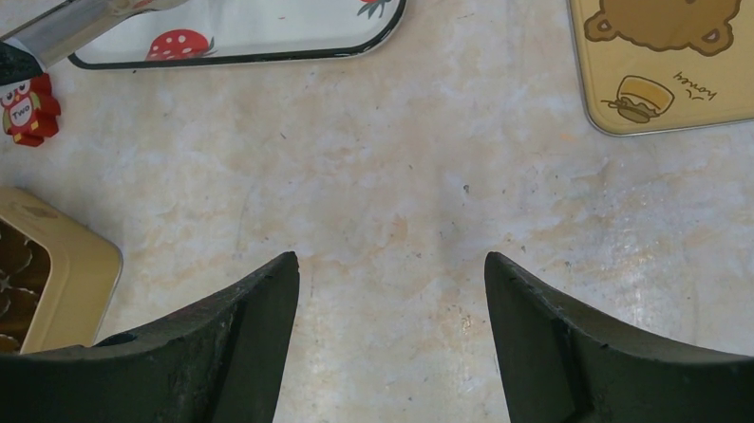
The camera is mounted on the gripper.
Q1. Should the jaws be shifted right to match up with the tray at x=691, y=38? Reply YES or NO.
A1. YES

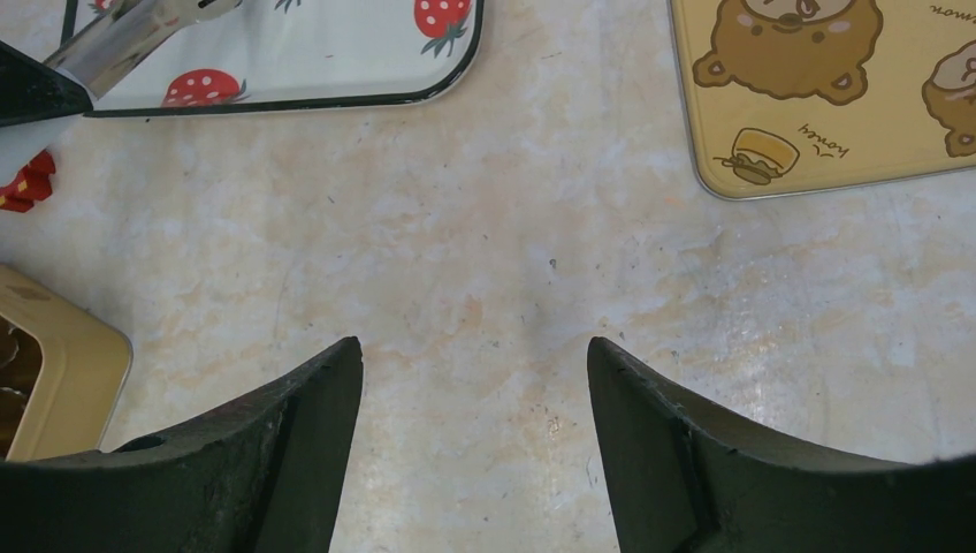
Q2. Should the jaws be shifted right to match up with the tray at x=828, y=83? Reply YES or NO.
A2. YES

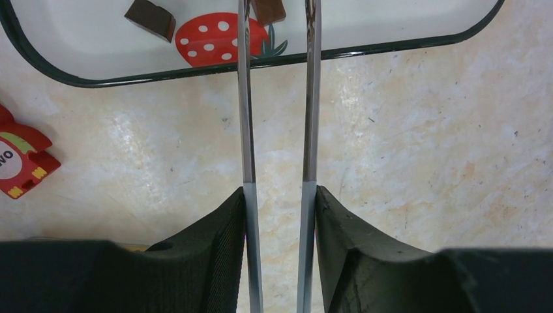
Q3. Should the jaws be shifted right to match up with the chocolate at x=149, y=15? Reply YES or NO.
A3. NO

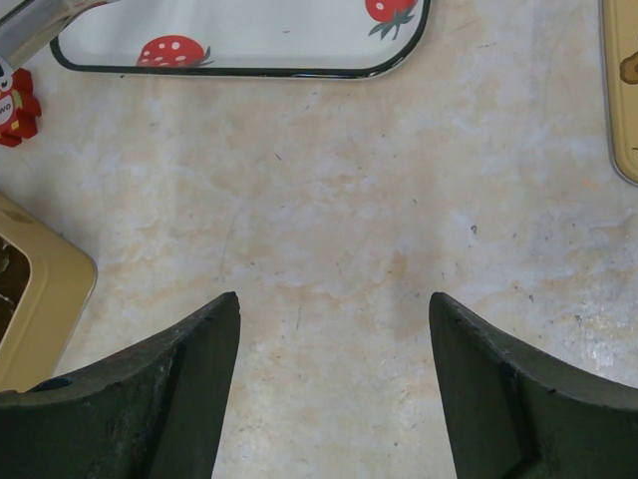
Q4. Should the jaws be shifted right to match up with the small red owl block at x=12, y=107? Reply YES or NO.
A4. NO

